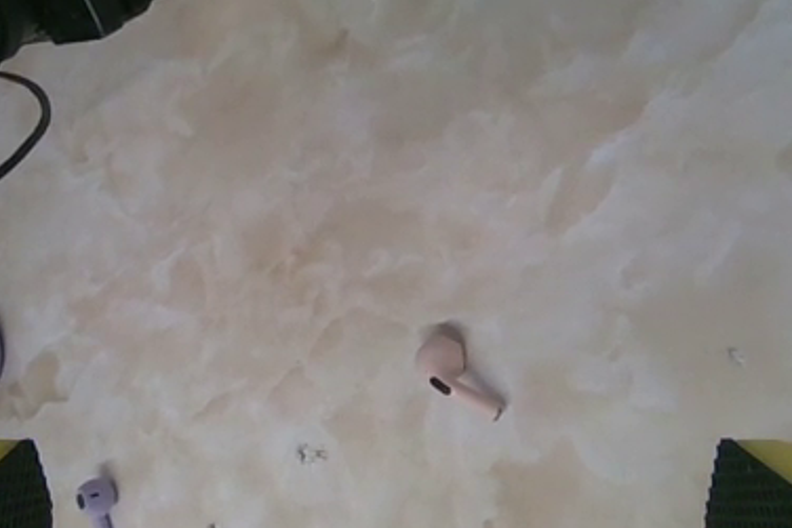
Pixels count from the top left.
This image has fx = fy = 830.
Q1. Would nudging the pink earbud at pixel (x=443, y=358) leftward in the camera's view give it more room from the small lavender plastic earbud at pixel (x=95, y=497)?
A1. No

Q2. Sliding the small lavender plastic earbud at pixel (x=95, y=497) straight sideways in the image until it meets the pink earbud at pixel (x=443, y=358), which direction would it travel: left or right?
A2. Right

